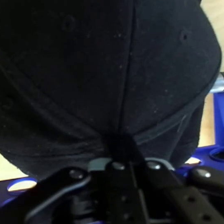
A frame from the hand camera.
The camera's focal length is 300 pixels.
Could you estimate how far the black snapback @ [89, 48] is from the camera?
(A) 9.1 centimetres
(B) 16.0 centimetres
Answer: B
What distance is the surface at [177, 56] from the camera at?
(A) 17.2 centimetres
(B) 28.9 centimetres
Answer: A
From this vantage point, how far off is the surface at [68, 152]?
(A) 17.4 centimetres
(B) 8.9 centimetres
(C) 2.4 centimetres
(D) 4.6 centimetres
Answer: A
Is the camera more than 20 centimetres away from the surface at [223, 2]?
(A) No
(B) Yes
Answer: B
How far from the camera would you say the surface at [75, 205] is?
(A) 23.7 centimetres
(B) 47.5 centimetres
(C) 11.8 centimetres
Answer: C
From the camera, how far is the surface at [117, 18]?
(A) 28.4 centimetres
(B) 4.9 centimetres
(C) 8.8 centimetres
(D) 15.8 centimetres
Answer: D
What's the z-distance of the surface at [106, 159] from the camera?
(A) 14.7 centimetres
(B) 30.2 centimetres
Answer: A
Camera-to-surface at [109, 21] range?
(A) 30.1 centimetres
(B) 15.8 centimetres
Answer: B
